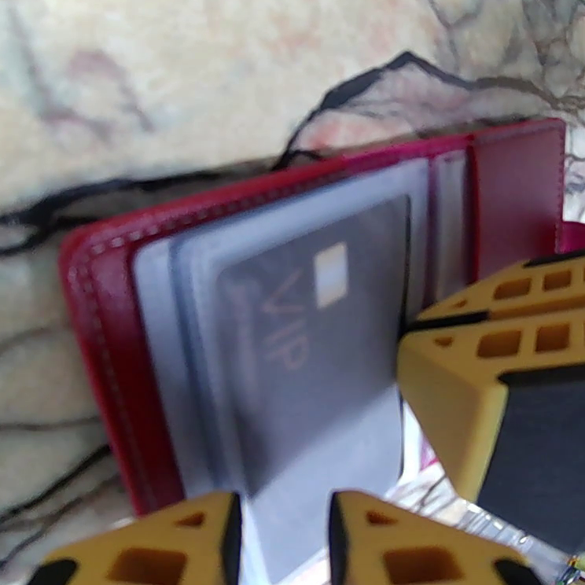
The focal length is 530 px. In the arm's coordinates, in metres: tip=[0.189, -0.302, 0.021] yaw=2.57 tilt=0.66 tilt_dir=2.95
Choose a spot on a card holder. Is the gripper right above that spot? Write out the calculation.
Card holder: pixel (495, 184)
Where the gripper would land: (245, 481)
Error right in the image ≈ 0.083 m
Error up in the image ≈ 0.052 m
Image right, in the arm's axes = (cos(yaw), sin(yaw)) = (cos(2.57), sin(2.57)) = (-0.841, 0.541)
Image up, in the arm's axes = (-sin(yaw), cos(yaw)) = (-0.541, -0.841)
Move = error right × image right + error up × image up = 0.083 × (-0.841, 0.541) + 0.052 × (-0.541, -0.841) = (-0.098, 0.001) m
Goal = tip + move = (0.189, -0.302) + (-0.098, 0.001) = (0.091, -0.301) m
Distance to move = √((-0.098)² + 0.001²) = 0.098 m
Lined up (within 0.02 m)? 0.098 ≥ 0.02, so no
